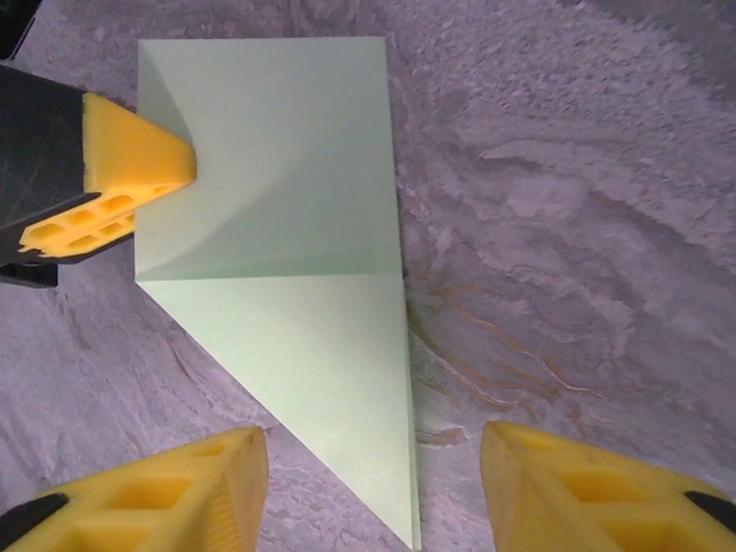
Input: Which of the spot at pixel (79, 319) and the sheet @ (276, 231) is at the greater distance from the camera?
(a) the spot at pixel (79, 319)
(b) the sheet @ (276, 231)
Output: a
Input: which is nearer, the spot at pixel (708, 209) or the spot at pixel (307, 56)
(a) the spot at pixel (307, 56)
(b) the spot at pixel (708, 209)
Output: b
Input: Of the spot at pixel (681, 51) and the spot at pixel (258, 200), which sits deeper in the scene?
(a) the spot at pixel (258, 200)
(b) the spot at pixel (681, 51)
Output: a
Input: How far does the camera sit from the spot at pixel (528, 376)?
(a) 0.148 m
(b) 0.289 m
Output: a
Input: If I'm looking through this camera, how far away is the spot at pixel (380, 355)?
(a) 0.342 m
(b) 0.163 m
Output: b
Input: need distance the spot at pixel (380, 355) to the sheet @ (276, 231)
(a) 0.060 m
(b) 0.265 m
(c) 0.126 m
(d) 0.554 m
Output: a
